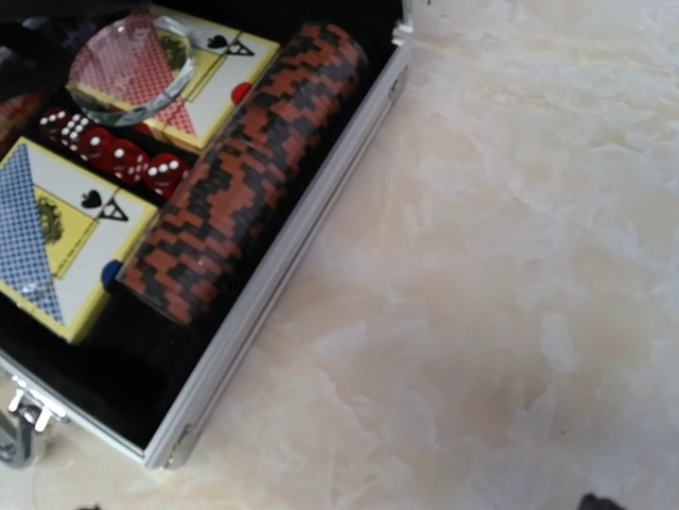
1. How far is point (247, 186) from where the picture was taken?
about 19.8 centimetres
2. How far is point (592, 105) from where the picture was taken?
about 25.3 centimetres
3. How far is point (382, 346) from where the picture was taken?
about 21.5 centimetres
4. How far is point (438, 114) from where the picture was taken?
about 25.5 centimetres
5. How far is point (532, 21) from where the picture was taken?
about 27.6 centimetres
